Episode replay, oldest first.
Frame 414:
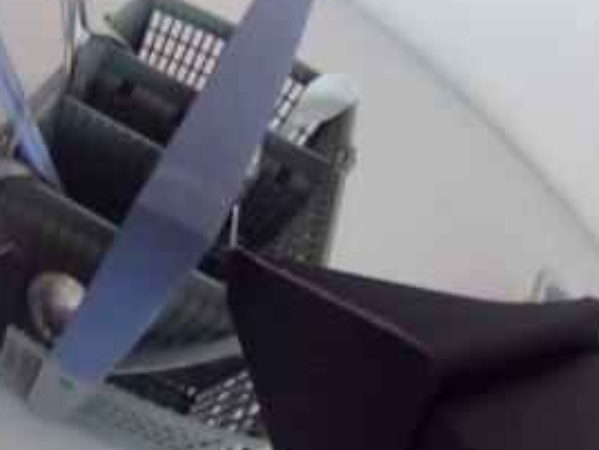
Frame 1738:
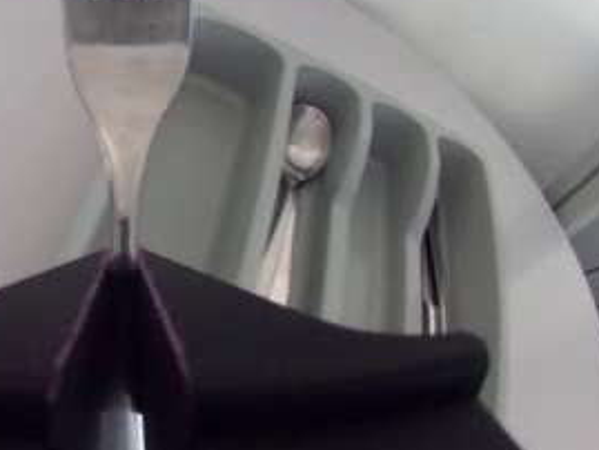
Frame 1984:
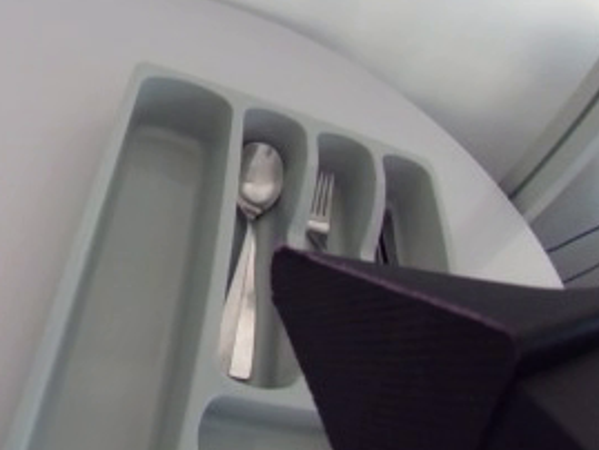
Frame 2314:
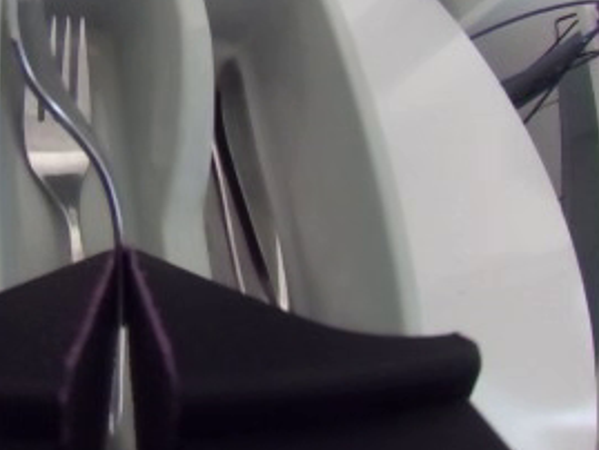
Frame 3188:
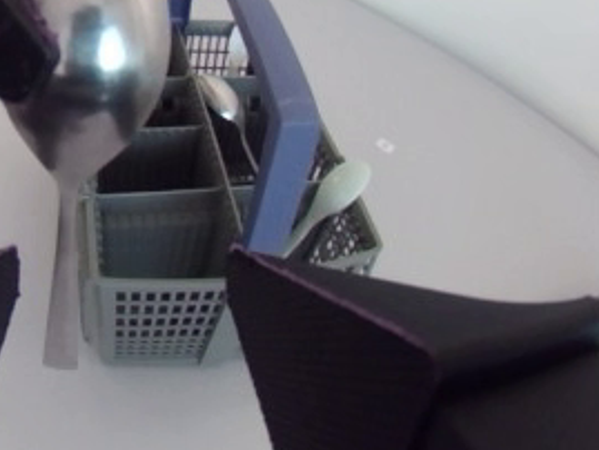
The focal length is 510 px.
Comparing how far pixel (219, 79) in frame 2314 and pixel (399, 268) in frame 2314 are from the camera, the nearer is pixel (399, 268) in frame 2314.
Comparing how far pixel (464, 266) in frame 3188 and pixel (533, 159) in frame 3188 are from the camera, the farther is pixel (533, 159) in frame 3188.
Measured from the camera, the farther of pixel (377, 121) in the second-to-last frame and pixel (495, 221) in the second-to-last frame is pixel (495, 221) in the second-to-last frame.
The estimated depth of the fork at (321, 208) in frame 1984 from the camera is 43.3 cm.
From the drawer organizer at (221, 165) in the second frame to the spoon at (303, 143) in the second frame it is 6.2 cm.
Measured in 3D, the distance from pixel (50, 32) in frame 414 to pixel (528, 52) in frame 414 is 58.4 cm.
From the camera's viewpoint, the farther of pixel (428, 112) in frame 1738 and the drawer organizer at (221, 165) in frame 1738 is pixel (428, 112) in frame 1738.
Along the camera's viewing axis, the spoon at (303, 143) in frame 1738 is 36.1 cm out.
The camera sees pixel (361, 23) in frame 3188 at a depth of 67.7 cm.
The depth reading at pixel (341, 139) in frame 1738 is 37.0 cm.
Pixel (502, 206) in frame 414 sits 57.8 cm from the camera.
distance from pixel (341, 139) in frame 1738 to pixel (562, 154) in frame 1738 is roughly 66.7 cm
